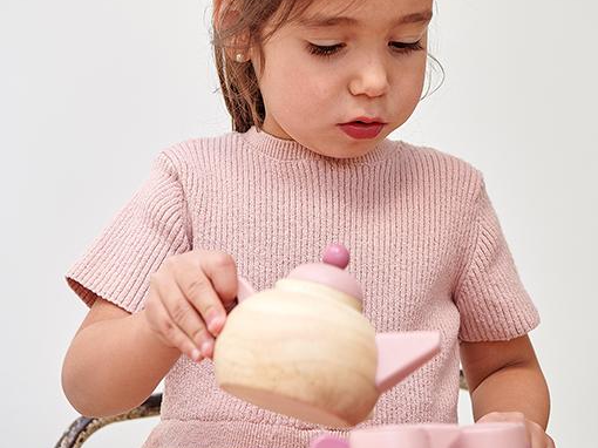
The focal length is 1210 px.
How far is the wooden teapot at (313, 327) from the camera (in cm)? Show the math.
Edges: (345, 248), (219, 387)
Real span ≈ 9.2 cm
Apparent span = √((345 - 219)² + (387 - 248)²) = 188 px
Distance from the camera = focal length · real span / apparent span = 1210 · 9.2 / 188 = 59.2 cm
